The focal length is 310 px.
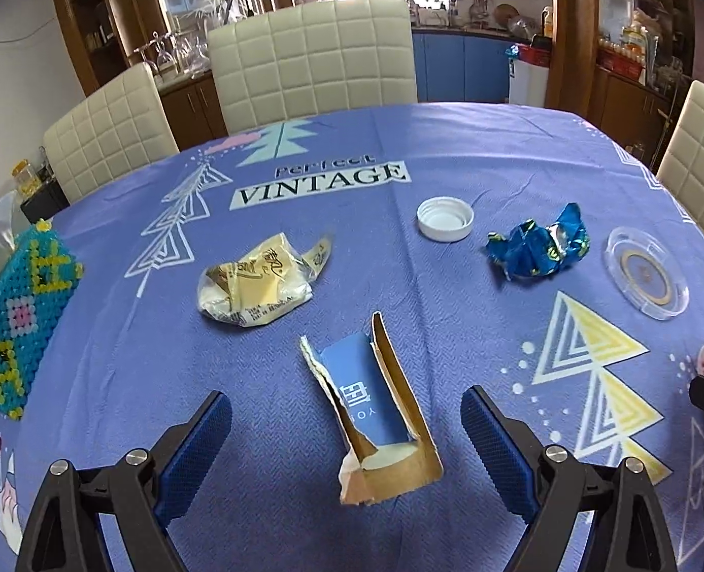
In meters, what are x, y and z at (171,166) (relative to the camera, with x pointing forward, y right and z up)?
(0.393, -0.271, 0.186)

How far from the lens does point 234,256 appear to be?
0.748 feet

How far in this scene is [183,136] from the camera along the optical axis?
45.21 inches

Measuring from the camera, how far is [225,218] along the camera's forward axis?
265mm

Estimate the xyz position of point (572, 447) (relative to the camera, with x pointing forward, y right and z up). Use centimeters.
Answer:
(11.0, 11.0, -7.7)

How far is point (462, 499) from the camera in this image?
0.350 feet

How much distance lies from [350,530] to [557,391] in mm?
122

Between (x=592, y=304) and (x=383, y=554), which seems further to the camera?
(x=592, y=304)

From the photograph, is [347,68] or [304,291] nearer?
[304,291]

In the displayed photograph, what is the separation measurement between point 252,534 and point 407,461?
0.268ft

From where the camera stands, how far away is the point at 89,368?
0.17 m

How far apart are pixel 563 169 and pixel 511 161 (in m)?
0.06

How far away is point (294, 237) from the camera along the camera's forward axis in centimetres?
23.1

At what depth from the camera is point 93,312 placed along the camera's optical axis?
0.699ft

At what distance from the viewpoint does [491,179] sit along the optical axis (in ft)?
0.83

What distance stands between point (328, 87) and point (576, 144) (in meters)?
0.45

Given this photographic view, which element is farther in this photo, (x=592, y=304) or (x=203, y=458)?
(x=592, y=304)

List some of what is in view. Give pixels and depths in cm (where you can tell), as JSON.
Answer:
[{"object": "crumpled blue foil wrapper", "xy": [542, 246], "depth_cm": 16.2}, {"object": "crumpled yellow wrapper", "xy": [258, 282], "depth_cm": 18.0}, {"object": "beaded turquoise tissue box cover", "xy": [11, 315]}, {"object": "white cap", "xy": [445, 219], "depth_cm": 21.2}]
